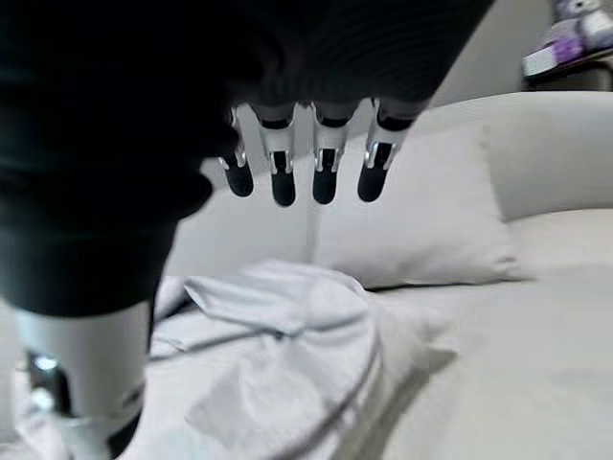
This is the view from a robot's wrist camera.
distance from the surface at <392, 256> to the surface at <352, 223> is roughly 11 centimeters
Seen from the camera, the surface at <392, 256> lies at a depth of 58 centimeters.
The camera sees the surface at <285, 121> at a depth of 14 centimeters.
The 3D distance between the surface at <415, 39> and the surface at <285, 121> comes to 9 centimeters.
The surface at <67, 428> appears at a camera distance of 6 centimeters.
From the lens, the surface at <415, 39> is about 6 centimeters away.
Judging by eye, the surface at <352, 223> is 65 centimeters from the camera.
